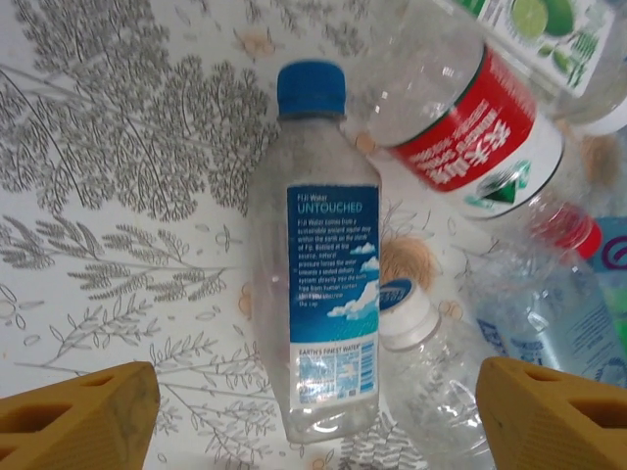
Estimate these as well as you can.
Where would the red-labelled bottle be in the camera's coordinate system (x right, y down, z forward)? Give x, y, z in millimeters.
=> (59, -46, 150)
